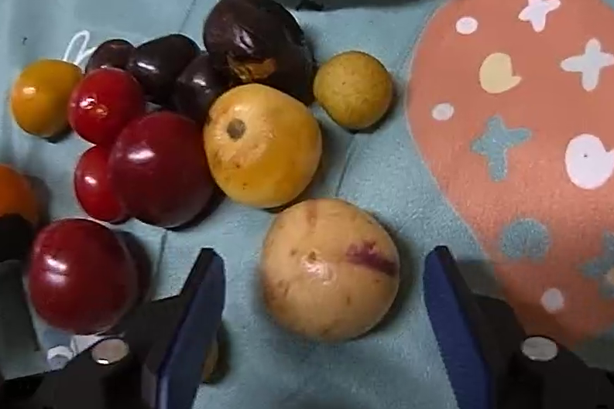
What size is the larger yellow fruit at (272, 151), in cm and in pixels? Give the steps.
Physical span ≈ 3.8 cm
Endpoints: (203, 129), (319, 166)
Apparent span = √((319 − 203)² + (166 − 129)²) = 122 px
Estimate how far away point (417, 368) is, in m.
0.12
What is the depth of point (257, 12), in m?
0.15
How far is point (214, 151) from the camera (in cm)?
14.1
